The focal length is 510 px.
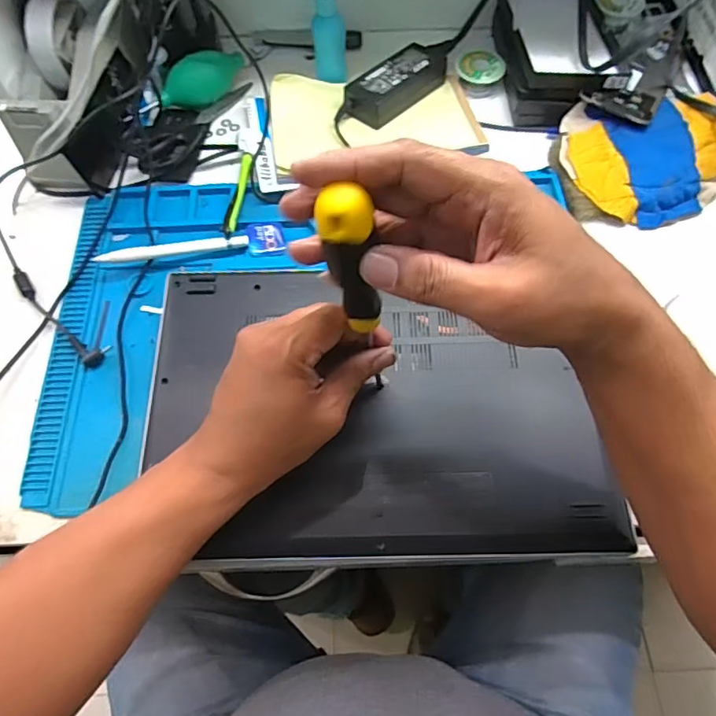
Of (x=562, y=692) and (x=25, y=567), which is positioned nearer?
(x=25, y=567)

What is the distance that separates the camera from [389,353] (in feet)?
1.144

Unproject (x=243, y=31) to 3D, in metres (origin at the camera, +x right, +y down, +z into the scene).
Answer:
(-0.142, -0.404, 0.629)

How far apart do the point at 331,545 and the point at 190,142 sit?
1.423ft

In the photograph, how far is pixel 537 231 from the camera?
0.220 m

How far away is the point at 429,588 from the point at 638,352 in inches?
35.96

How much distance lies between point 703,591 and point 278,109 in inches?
21.64

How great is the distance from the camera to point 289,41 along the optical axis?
648 mm

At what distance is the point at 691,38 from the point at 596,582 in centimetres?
60.8

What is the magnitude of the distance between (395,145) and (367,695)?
33.5cm

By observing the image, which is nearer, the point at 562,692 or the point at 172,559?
the point at 172,559

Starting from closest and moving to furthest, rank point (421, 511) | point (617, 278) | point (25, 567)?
point (617, 278), point (25, 567), point (421, 511)

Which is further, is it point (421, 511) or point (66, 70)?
point (66, 70)

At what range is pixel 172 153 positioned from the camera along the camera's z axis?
0.536 m

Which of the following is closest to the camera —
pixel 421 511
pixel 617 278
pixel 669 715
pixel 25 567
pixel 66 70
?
pixel 617 278

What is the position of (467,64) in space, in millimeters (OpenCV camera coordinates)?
(123, -330, 572)

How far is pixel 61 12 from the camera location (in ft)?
1.604

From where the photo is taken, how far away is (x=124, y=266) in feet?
1.575

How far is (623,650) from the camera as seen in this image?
1.622 ft

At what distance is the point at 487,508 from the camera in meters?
0.371

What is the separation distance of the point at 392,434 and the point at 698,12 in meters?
0.592

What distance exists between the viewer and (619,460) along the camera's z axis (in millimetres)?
285

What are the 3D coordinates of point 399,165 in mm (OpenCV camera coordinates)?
(18, -85, 224)
